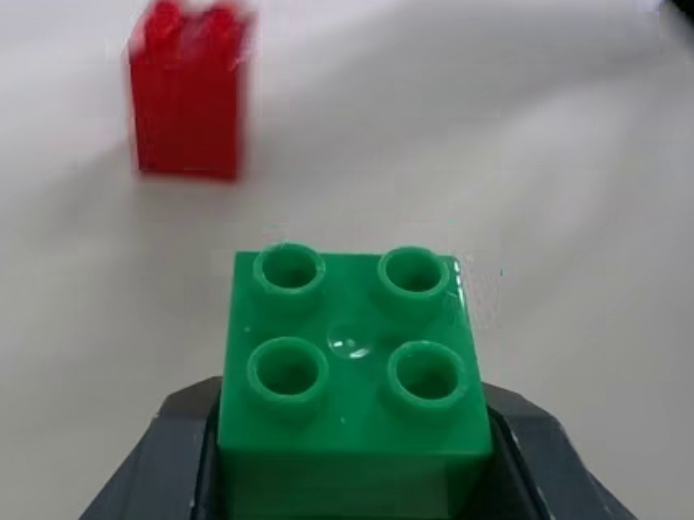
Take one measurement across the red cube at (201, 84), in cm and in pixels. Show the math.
Physical size: about 3.3 cm
Edges: (130, 78), (247, 88)
Apparent size = sqrt((247 - 130)^2 + (88 - 78)^2) = 117 px
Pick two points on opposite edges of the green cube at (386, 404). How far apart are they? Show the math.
Physical size: about 3.1 cm
Edges: (221, 401), (487, 407)
Apparent size = sqrt((487 - 221)^2 + (407 - 401)^2) = 266 px
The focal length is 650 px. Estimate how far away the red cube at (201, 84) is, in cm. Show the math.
Depth = focal length * physical size / apparent size = 650 * 3.3 / 117 = 18.3 cm
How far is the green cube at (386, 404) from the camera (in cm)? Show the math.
Depth = focal length * physical size / apparent size = 650 * 3.1 / 266 = 7.6 cm
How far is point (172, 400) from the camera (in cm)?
8.1
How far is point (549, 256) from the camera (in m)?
0.189
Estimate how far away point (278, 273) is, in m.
0.087
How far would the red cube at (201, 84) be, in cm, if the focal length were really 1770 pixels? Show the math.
Depth = focal length * physical size / apparent size = 1770 * 3.3 / 117 = 49.9 cm
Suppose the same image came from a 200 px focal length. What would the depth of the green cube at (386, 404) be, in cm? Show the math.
Depth = focal length * physical size / apparent size = 200 * 3.1 / 266 = 2.3 cm
